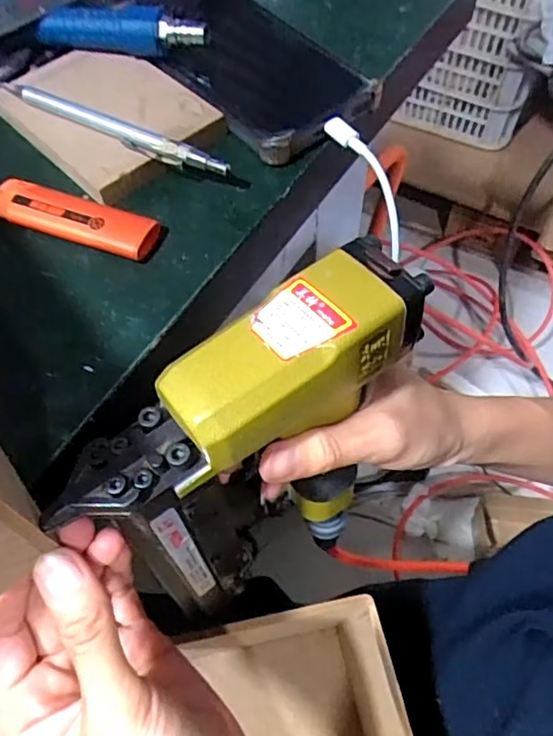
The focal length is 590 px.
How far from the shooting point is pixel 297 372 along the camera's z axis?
0.199 metres

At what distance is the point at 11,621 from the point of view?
217 millimetres

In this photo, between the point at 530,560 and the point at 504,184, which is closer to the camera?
the point at 530,560

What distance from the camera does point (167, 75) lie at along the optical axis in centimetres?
32.2

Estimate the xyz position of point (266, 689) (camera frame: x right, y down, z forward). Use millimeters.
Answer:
(-7, 212, 388)

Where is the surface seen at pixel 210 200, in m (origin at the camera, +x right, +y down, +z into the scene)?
(-0.032, -0.083, 0.292)

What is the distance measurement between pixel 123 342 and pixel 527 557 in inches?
12.54

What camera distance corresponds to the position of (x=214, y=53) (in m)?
0.321

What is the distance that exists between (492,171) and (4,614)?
3.954ft

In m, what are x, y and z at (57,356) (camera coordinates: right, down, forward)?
(-0.092, -0.005, 0.249)

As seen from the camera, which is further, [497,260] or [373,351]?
[497,260]

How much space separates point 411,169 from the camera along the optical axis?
114.8 cm

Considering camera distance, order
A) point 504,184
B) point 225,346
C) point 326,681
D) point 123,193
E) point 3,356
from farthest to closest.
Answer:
point 504,184, point 326,681, point 123,193, point 3,356, point 225,346

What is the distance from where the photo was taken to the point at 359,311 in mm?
208

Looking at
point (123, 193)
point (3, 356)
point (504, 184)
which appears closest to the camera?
point (3, 356)

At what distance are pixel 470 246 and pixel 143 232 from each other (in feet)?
3.509

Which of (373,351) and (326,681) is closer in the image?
(373,351)

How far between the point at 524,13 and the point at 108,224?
1.026 m

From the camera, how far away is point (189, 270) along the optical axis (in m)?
0.271

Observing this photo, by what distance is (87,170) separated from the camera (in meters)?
0.292

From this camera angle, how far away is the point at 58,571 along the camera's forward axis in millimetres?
199

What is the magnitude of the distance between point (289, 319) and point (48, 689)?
16.0cm

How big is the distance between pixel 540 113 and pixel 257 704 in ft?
3.889
